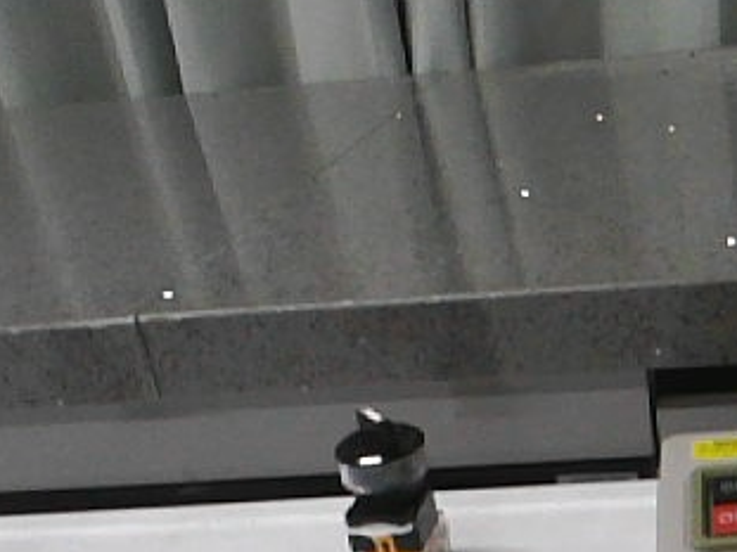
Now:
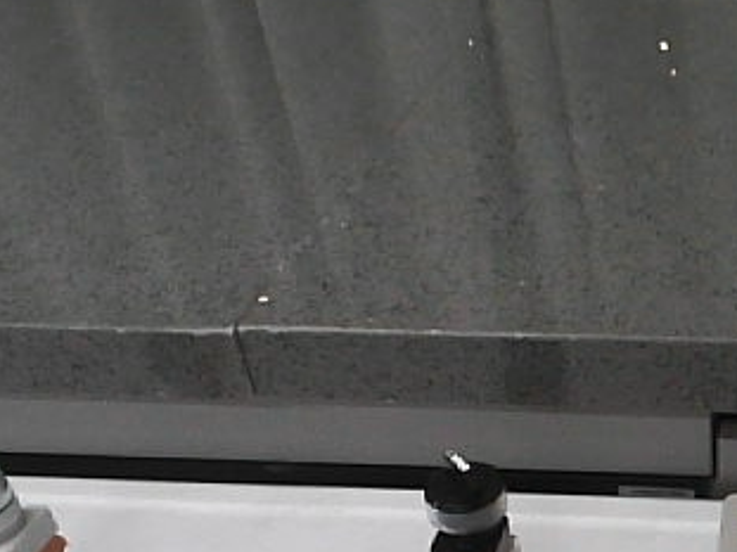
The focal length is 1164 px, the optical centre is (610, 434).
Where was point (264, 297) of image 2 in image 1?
[168, 293]
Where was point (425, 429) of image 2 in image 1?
[346, 428]
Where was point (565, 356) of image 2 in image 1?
[486, 318]
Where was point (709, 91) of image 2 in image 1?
[635, 125]
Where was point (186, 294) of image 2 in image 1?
[86, 301]
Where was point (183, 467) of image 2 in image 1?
[89, 498]
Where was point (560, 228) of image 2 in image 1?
[482, 225]
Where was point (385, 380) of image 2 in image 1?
[297, 365]
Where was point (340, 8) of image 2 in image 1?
[271, 103]
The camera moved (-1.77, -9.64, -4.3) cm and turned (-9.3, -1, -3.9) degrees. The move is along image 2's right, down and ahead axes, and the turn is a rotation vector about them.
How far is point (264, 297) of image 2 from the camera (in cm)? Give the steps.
In image 1: (168, 293)
Lens distortion: small
With the camera's turn undone = (168, 293) rotated by (9.3, 1, 3.9) degrees = (193, 67)
Disparity in y = 67 - 297 = -230 px
Pixels from centre = 67 - 434 = -367 px
Depth = (focal length * move down - pixels from centre * move ahead) / disparity = (1164 * (-9.64) - (-367) * (-4.3)) / (-230) = (-11220.96 - 1578.1) / (-230) = -12799.06 / (-230) = 55.6 cm
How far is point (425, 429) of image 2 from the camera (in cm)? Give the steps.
In image 1: (346, 428)
Lens distortion: small
With the camera's turn undone = (346, 428) rotated by (9.3, 1, 3.9) degrees = (371, 220)
Disparity in y = 220 - 429 = -209 px
Pixels from centre = 220 - 434 = -214 px
Depth = (focal length * move down - pixels from centre * move ahead) / disparity = (1164 * (-9.64) - (-214) * (-4.3)) / (-209) = (-11220.96 - 920.2) / (-209) = -12141.16 / (-209) = 58.1 cm
